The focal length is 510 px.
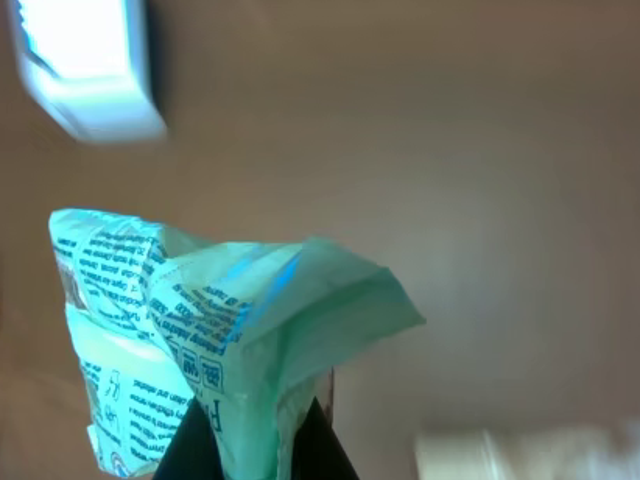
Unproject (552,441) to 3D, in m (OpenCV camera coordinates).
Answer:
(0.145, 0.127, 0.332)

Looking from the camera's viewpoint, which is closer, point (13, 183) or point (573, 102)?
point (573, 102)

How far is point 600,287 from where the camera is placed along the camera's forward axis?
346mm

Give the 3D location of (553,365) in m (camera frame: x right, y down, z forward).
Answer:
(0.149, 0.081, 0.340)

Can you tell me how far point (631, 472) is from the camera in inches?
12.77

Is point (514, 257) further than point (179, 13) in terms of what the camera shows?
No

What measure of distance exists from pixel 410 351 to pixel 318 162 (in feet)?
0.499

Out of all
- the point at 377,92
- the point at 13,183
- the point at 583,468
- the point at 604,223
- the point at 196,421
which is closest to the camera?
the point at 196,421

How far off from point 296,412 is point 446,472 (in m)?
0.297

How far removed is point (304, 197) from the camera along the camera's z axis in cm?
38.2

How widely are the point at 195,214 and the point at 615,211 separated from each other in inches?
11.66

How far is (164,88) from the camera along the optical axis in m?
0.416

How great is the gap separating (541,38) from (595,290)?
0.607 feet

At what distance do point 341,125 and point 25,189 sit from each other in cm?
27.7

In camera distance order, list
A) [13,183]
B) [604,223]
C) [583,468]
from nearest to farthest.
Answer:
[583,468]
[604,223]
[13,183]

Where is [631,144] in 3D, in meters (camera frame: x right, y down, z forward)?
(0.210, -0.065, 0.360)

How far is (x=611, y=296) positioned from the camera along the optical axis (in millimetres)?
344

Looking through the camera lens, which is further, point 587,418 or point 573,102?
point 573,102

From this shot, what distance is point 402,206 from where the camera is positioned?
0.371m

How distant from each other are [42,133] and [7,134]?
0.123ft

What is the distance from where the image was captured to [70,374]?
1.245 feet

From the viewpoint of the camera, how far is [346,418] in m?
0.349

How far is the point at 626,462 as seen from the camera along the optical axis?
326mm
